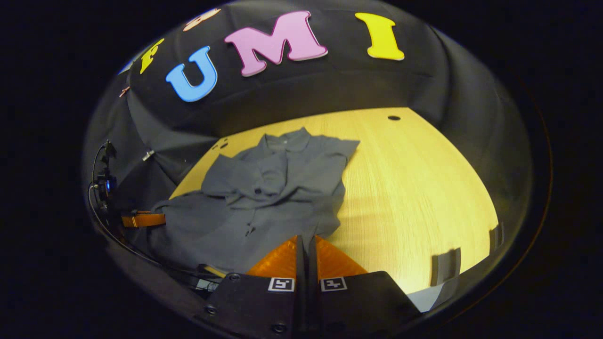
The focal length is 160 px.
Figure out whether pixel 327,165 or pixel 345,133 is nearer the camera.
Pixel 327,165.
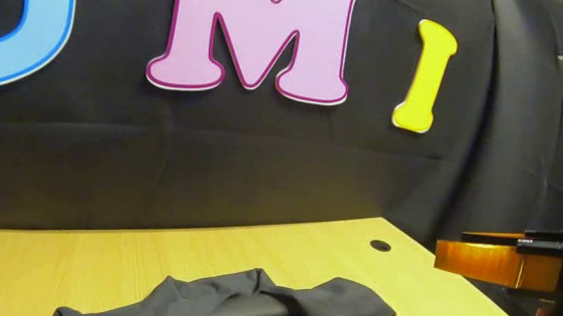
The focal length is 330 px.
Figure out whether pixel 266,193 or pixel 6,78 is nearer the camera.
Pixel 6,78.
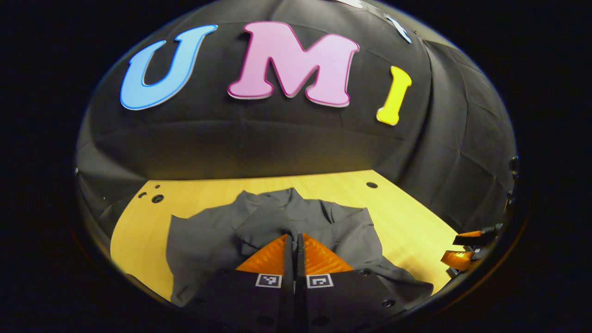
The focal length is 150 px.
Figure out whether pixel 372,185 or pixel 260,106 is nearer the camera.
Pixel 260,106.
